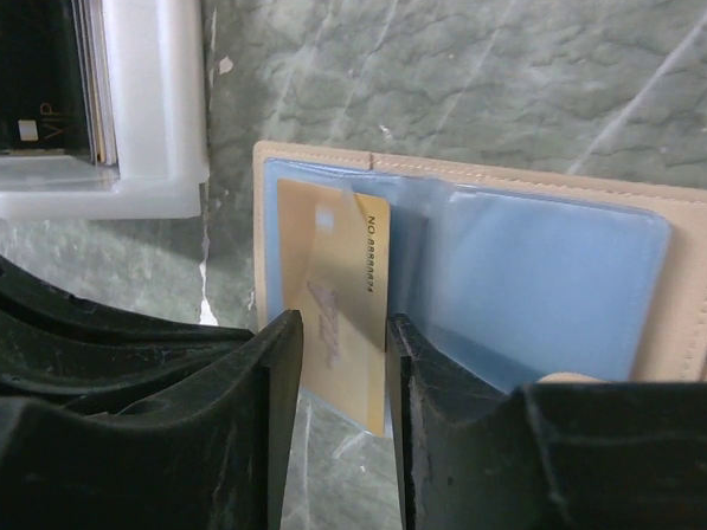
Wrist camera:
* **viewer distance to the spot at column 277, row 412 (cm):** 11.5
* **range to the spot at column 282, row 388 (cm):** 12.2
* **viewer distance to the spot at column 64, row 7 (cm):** 23.2
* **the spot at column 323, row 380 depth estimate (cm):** 18.2
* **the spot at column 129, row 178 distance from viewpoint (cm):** 17.4
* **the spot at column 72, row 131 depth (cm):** 26.4
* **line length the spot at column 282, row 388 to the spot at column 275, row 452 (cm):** 1.6
